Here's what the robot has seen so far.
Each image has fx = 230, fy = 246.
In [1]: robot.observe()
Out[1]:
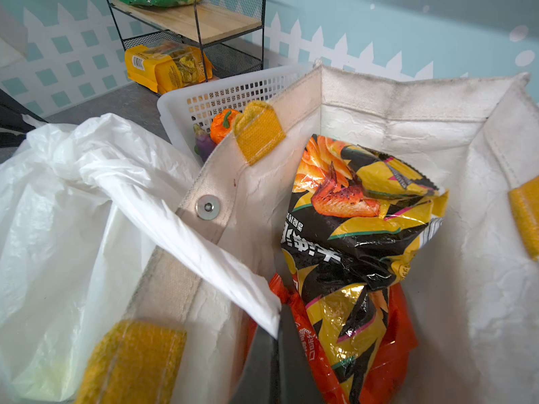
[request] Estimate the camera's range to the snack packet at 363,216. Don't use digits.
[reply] Seven inches
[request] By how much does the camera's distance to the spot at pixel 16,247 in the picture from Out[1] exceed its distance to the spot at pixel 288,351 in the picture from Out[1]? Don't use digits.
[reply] Three inches
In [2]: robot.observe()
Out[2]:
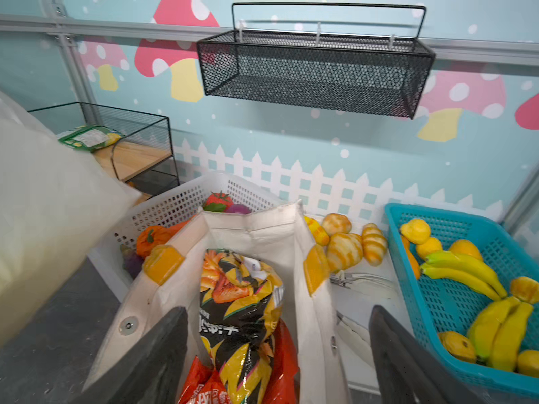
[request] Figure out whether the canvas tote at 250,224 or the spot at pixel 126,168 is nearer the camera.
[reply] The canvas tote at 250,224
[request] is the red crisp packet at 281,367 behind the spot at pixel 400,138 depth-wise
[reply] Nope
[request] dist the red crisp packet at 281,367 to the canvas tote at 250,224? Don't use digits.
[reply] Seven inches
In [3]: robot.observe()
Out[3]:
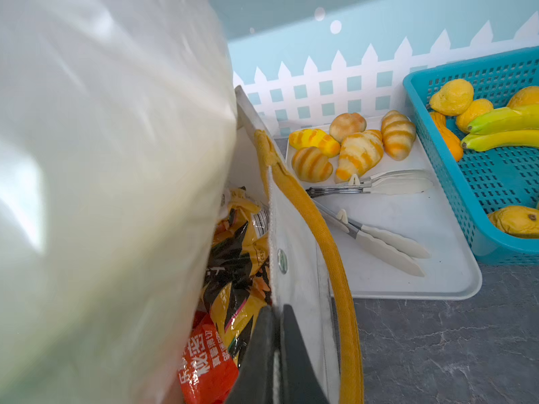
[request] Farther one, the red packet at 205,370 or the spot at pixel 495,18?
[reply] The spot at pixel 495,18
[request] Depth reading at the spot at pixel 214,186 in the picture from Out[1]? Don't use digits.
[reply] Five inches
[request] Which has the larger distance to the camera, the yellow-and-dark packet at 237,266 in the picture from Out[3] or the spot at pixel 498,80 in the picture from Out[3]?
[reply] The spot at pixel 498,80 in the picture from Out[3]
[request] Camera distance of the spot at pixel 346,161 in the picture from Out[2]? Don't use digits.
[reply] Twenty-three inches
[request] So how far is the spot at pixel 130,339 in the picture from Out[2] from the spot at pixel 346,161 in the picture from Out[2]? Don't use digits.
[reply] Twenty-one inches
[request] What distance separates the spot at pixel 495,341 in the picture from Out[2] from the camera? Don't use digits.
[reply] Fifteen inches
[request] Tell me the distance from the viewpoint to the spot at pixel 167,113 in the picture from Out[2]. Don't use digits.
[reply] Twenty-seven inches
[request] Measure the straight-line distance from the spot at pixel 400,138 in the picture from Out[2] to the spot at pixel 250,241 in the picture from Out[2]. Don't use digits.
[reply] Seventeen inches
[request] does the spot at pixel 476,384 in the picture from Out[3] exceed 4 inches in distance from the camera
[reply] Yep
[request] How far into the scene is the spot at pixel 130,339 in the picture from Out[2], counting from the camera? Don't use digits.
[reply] Nine inches
